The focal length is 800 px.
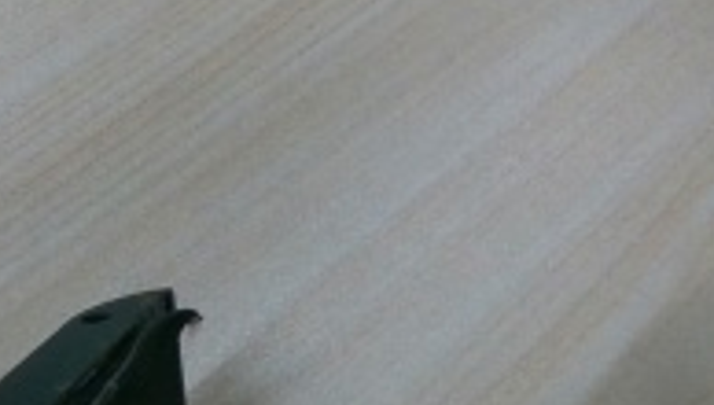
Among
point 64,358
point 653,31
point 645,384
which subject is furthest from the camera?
point 653,31

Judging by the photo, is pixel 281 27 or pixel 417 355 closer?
pixel 417 355

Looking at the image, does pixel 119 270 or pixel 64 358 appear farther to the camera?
pixel 119 270

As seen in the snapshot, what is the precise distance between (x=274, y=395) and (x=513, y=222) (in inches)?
1.73

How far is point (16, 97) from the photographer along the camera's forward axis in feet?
0.444

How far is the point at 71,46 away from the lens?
139 millimetres

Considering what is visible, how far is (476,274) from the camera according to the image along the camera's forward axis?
118 millimetres

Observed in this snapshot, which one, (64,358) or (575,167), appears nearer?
(64,358)

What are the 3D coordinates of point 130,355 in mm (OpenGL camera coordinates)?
(-22, -15, -78)

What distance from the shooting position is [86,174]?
0.128m

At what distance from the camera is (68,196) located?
4.99 inches

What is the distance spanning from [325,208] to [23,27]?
0.061 meters

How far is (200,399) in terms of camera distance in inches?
4.41

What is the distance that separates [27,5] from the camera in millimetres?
144

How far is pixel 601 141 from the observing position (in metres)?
0.127

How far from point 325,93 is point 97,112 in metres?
0.036

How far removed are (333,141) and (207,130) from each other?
0.066ft

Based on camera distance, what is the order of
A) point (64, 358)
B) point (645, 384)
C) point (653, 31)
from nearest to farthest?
point (64, 358) < point (645, 384) < point (653, 31)

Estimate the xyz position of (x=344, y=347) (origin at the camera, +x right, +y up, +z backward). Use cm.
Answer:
(-0.2, -2.1, -11.4)

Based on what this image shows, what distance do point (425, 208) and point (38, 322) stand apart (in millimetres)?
59

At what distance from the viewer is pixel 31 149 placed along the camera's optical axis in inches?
5.15

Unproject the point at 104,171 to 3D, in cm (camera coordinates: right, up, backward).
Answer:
(-3.9, 0.5, -12.9)
